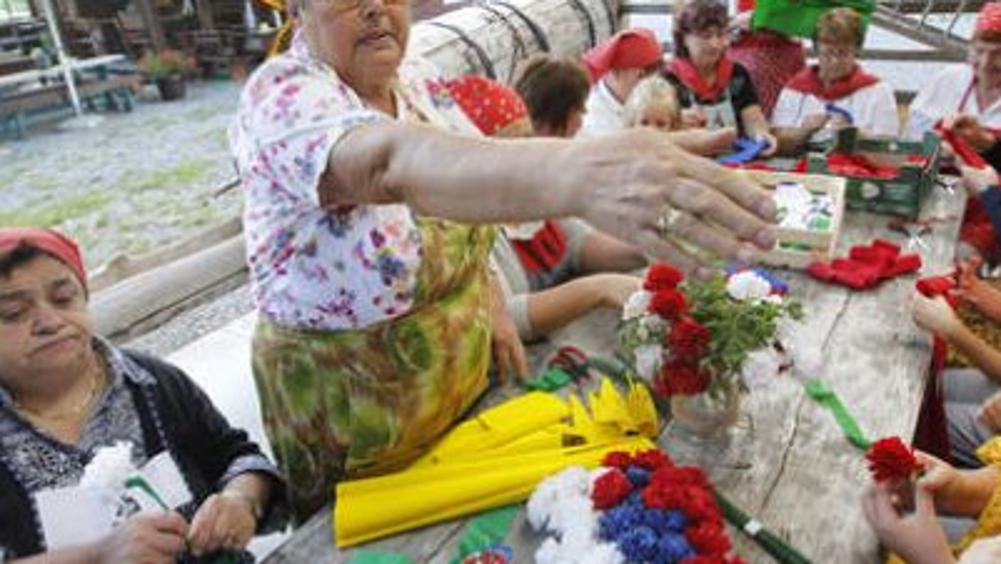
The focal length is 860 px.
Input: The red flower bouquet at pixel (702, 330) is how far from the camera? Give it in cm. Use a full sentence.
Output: Looking through the camera, the red flower bouquet at pixel (702, 330) is about 122.7 cm away.
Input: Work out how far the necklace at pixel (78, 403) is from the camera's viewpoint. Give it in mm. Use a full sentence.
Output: The necklace at pixel (78, 403) appears at a camera distance of 1288 mm.
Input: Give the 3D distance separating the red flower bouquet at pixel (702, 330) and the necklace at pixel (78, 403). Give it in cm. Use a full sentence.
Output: The distance of the red flower bouquet at pixel (702, 330) from the necklace at pixel (78, 403) is about 92.4 cm.
